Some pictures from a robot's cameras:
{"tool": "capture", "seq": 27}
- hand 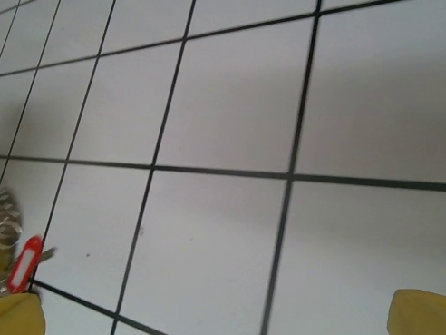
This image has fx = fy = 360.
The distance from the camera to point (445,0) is 0.180m.
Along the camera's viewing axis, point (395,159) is 0.170m out.
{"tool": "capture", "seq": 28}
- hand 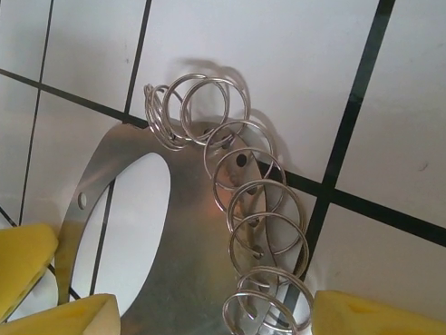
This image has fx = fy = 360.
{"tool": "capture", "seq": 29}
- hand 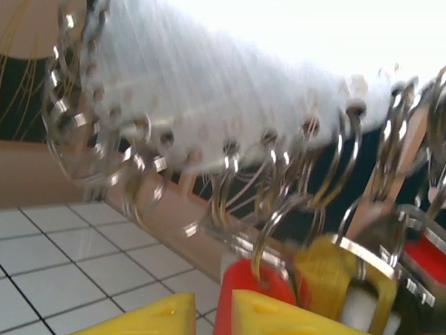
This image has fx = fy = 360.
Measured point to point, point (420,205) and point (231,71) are 0.491m apart.
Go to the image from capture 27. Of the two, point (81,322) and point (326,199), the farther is point (81,322).
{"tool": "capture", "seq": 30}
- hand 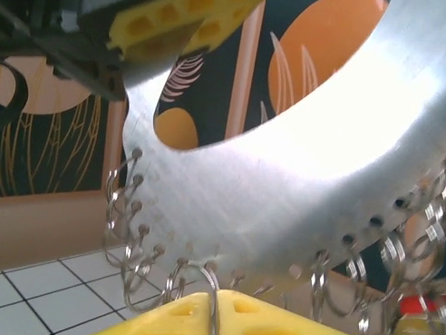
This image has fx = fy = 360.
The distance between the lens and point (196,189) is 0.124m.
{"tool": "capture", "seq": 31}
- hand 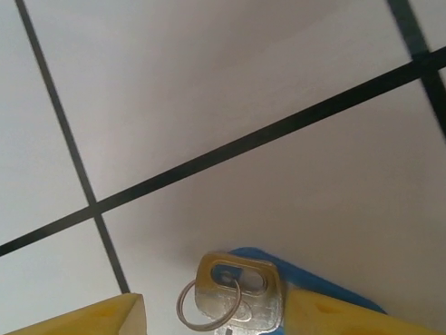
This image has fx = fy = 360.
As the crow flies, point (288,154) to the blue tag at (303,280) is 0.033m.
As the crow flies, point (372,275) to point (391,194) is 0.020m.
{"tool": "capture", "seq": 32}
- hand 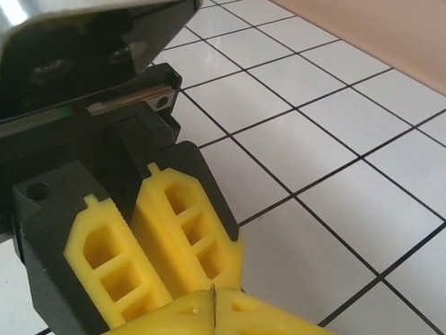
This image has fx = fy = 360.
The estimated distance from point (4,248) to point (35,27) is 0.264m.
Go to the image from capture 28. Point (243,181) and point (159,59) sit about 0.066m from each other.
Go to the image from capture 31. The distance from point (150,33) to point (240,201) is 0.055m.
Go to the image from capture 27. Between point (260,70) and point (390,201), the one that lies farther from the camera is point (260,70).
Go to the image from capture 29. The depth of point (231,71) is 0.092m.
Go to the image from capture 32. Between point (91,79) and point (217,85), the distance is 0.372m.
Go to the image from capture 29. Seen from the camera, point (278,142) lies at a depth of 0.086m.
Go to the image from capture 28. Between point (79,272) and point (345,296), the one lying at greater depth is point (79,272).
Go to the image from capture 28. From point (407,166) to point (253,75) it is 0.054m.
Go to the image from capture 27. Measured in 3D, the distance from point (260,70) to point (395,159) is 0.097m.
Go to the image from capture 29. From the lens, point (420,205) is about 0.496m away.
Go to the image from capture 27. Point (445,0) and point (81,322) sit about 0.284m from each other.
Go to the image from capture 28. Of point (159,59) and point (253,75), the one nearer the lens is point (253,75).
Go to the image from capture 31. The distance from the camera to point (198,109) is 0.100m.
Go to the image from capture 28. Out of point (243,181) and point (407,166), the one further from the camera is point (243,181).
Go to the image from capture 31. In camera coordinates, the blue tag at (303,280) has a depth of 0.093m.
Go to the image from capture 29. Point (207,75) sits 0.094m from the camera.
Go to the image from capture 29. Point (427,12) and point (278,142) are 0.041m apart.
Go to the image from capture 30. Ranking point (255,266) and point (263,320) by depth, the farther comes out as point (255,266).
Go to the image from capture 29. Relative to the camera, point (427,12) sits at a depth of 0.077m.
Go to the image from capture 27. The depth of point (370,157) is 0.175m.
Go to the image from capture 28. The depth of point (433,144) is 0.084m.
